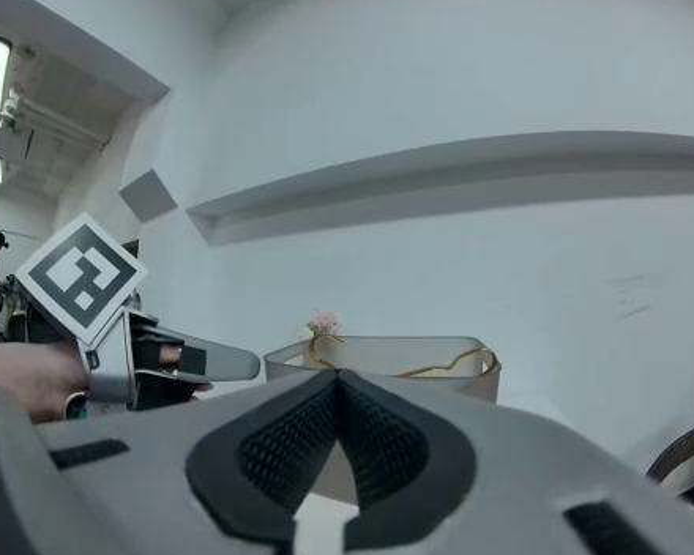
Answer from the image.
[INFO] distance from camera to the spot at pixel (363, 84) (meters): 0.65
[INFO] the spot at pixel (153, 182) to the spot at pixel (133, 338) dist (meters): 1.06
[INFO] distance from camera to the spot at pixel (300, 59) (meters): 0.75
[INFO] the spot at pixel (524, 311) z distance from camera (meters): 0.61
